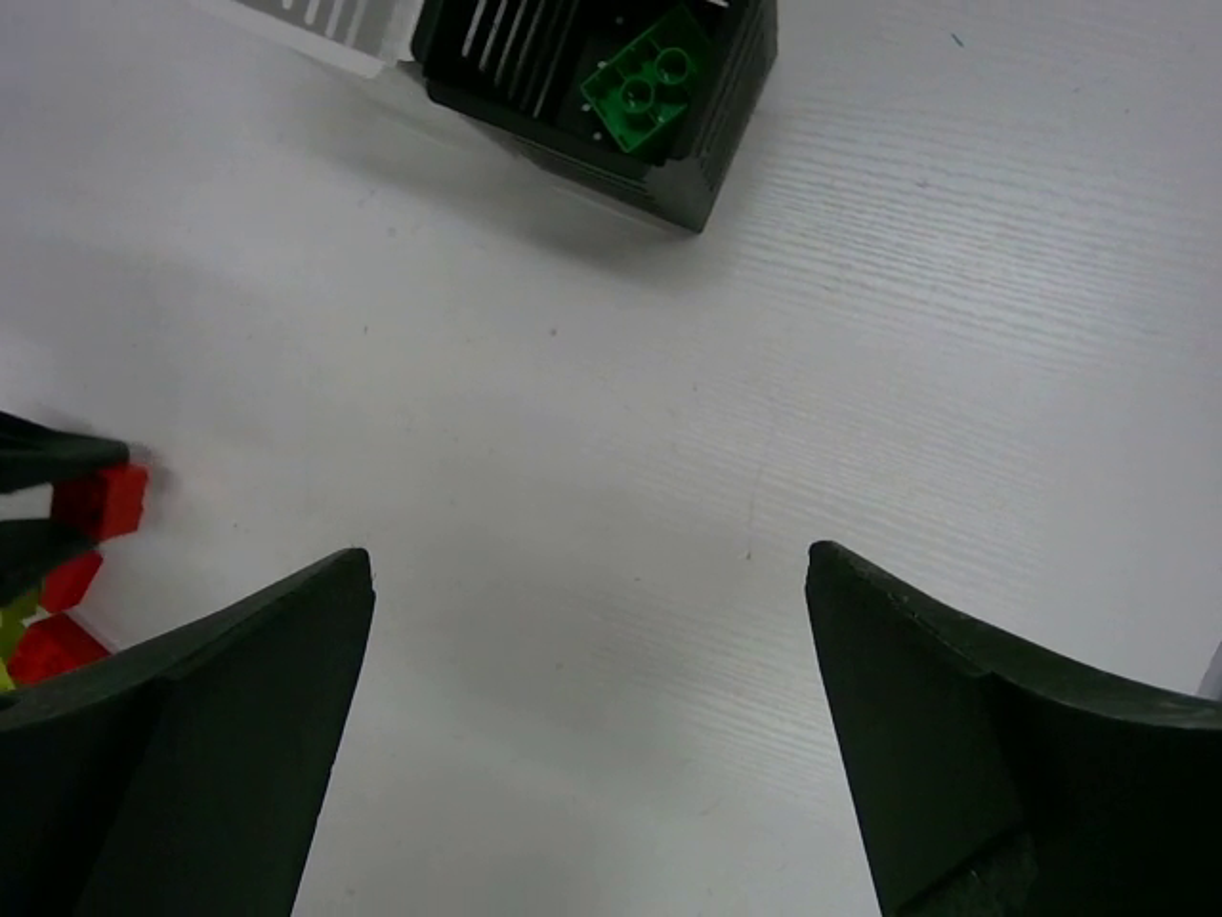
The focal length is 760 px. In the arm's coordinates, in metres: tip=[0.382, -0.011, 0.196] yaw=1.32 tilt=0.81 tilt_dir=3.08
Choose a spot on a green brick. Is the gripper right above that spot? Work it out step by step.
Green brick: at (646, 85)
Going straight down, the gripper lands at: (683, 476)
Error right in the image ≈ -0.009 m
Error up in the image ≈ 0.148 m
Image right, in the arm's axes = (cos(yaw), sin(yaw)) = (cos(1.32), sin(1.32)) = (0.248, 0.969)
Image up, in the arm's axes = (-sin(yaw), cos(yaw)) = (-0.969, 0.248)
Move = error right * image right + error up * image up = -0.009 * (0.248, 0.969) + 0.148 * (-0.969, 0.248) = (-0.146, 0.028) m
New position = tip + move = (0.382, -0.011) + (-0.146, 0.028) = (0.236, 0.017) m
Distance to move = sqrt((-0.146)^2 + 0.028^2) = 0.149 m
Lined up (within 0.02 m)? 0.149 >= 0.02, so no
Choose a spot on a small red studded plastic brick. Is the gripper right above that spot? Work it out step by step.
Small red studded plastic brick: at (100, 505)
Going straight down, the gripper lands at: (683, 476)
Error right in the image ≈ -0.256 m
Error up in the image ≈ -0.011 m
Image right, in the arm's axes = (cos(yaw), sin(yaw)) = (cos(1.32), sin(1.32)) = (0.248, 0.969)
Image up, in the arm's axes = (-sin(yaw), cos(yaw)) = (-0.969, 0.248)
Move = error right * image right + error up * image up = -0.256 * (0.248, 0.969) + (-0.011) * (-0.969, 0.248) = (-0.053, -0.251) m
New position = tip + move = (0.382, -0.011) + (-0.053, -0.251) = (0.329, -0.262) m
Distance to move = sqrt((-0.053)^2 + (-0.251)^2) = 0.257 m
Lined up (within 0.02 m)? 0.257 >= 0.02, so no
